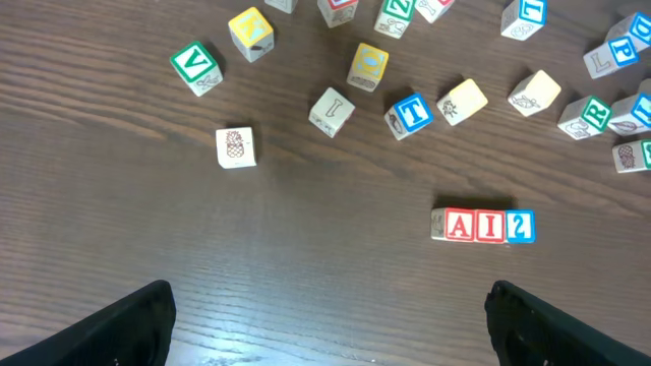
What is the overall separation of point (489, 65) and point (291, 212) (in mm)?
268

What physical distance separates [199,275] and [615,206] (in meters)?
0.44

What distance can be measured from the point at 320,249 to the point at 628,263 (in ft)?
1.09

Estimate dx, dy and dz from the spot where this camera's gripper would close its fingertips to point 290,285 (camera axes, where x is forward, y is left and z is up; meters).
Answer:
(0.210, 0.034, -0.060)

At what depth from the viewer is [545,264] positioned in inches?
13.40

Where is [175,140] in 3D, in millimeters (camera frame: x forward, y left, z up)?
(307, 142, 40)

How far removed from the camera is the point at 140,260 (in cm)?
29.1

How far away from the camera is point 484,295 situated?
328mm

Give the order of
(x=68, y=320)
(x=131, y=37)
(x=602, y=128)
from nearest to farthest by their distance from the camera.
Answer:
(x=68, y=320) < (x=131, y=37) < (x=602, y=128)

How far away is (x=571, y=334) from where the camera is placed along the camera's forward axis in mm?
63

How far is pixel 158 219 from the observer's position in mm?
297

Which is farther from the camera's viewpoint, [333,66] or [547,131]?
[547,131]

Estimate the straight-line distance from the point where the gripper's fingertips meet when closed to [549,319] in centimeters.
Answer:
5.5

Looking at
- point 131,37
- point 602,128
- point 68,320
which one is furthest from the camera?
point 602,128

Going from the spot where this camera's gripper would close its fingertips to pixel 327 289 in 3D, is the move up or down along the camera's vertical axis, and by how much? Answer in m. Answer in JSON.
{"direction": "down", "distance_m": 0.065}

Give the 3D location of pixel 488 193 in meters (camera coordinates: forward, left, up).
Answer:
(0.341, -0.166, -0.011)

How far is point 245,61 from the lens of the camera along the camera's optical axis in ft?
1.07

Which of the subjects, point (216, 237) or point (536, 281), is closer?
point (216, 237)

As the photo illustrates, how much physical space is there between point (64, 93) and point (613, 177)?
56.8cm

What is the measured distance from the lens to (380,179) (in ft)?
1.08

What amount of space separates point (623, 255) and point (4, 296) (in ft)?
1.95

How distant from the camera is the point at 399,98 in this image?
34.1cm

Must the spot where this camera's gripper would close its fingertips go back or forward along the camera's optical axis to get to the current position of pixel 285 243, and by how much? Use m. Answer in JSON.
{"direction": "forward", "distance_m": 0.214}

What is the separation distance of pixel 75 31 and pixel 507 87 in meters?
0.44

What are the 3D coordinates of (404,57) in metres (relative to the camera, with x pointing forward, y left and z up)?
(0.348, -0.080, 0.133)

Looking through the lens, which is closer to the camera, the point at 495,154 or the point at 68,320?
the point at 68,320

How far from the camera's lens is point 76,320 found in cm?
27.8
